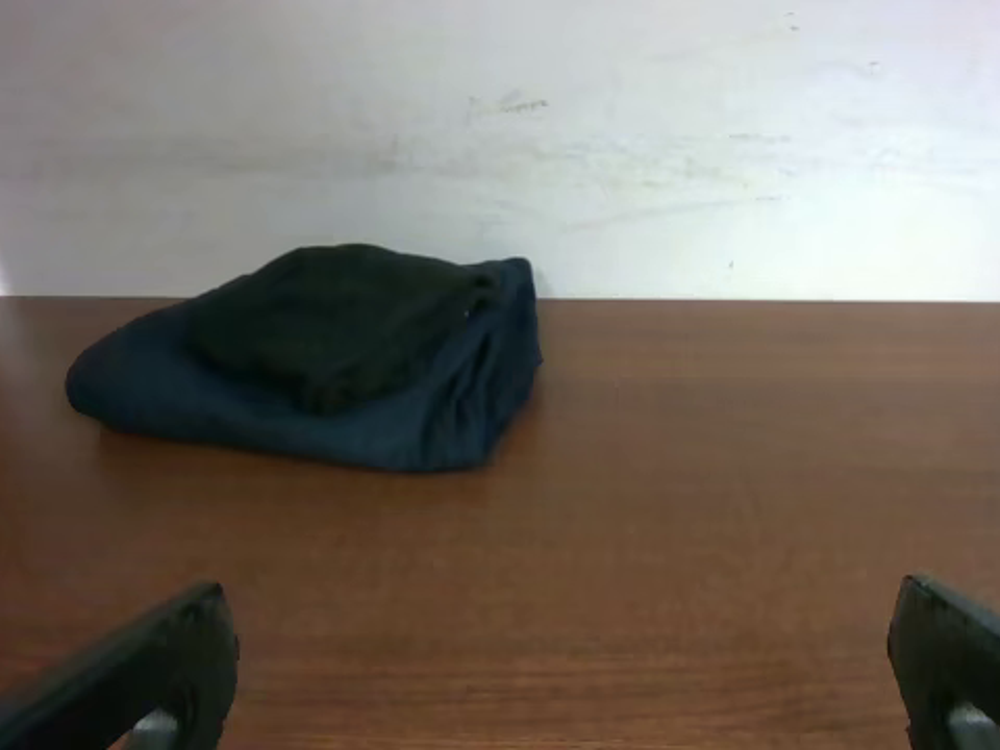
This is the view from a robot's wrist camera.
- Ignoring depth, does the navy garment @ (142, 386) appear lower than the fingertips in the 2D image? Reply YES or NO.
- NO.
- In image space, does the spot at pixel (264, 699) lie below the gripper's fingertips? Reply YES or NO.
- YES.
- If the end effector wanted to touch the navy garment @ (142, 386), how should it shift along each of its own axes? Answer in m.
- The gripper should go 0.258m to the left, 0.114m down and 0.293m forward.
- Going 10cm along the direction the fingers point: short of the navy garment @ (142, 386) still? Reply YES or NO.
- YES
